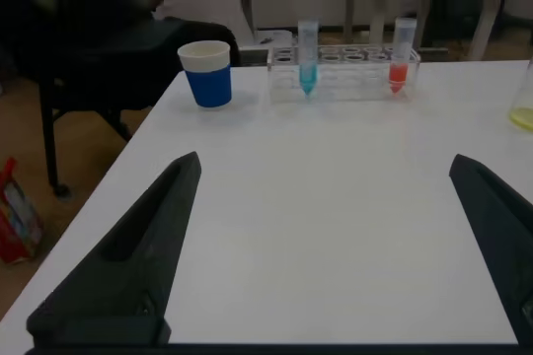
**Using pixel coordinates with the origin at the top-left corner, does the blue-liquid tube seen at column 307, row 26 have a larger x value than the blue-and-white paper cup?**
yes

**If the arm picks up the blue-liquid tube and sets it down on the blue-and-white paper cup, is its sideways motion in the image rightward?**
no

